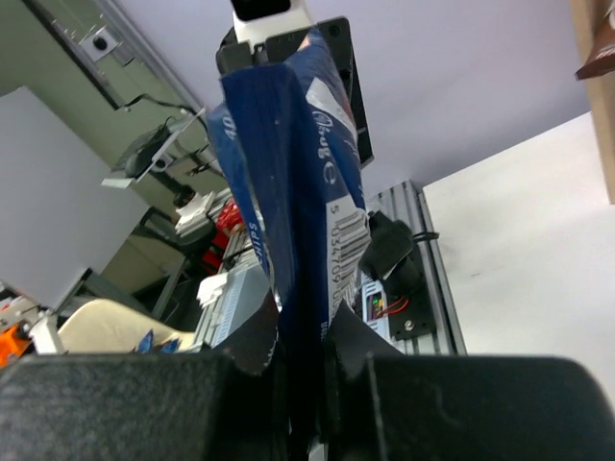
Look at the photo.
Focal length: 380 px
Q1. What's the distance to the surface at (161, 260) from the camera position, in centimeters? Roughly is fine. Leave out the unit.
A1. 331

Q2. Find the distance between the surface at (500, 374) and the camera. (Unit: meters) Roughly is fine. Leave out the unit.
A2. 0.03

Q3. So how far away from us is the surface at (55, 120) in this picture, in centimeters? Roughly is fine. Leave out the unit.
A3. 232

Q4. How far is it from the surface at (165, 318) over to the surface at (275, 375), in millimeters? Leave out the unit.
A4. 2833

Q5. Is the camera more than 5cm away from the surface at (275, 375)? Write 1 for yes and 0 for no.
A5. 1

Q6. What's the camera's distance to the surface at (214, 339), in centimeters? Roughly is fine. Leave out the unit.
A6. 85

